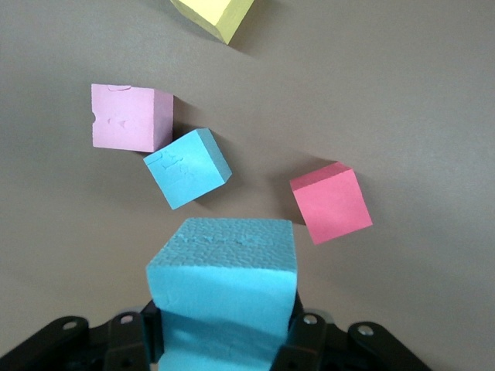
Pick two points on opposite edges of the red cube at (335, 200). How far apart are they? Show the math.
Real size ≈ 6.0 cm
Edge pixels: (301, 215), (361, 190)
Size in the image = √((361 - 301)² + (215 - 190)²) = 65 px
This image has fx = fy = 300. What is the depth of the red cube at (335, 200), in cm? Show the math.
Depth = focal length · real size / size in the image = 300 · 6.0 / 65 = 27.7 cm
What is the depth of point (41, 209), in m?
0.38
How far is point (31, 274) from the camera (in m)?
0.40
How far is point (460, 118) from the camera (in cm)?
31.4
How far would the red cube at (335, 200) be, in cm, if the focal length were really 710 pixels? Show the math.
Depth = focal length · real size / size in the image = 710 · 6.0 / 65 = 65.5 cm
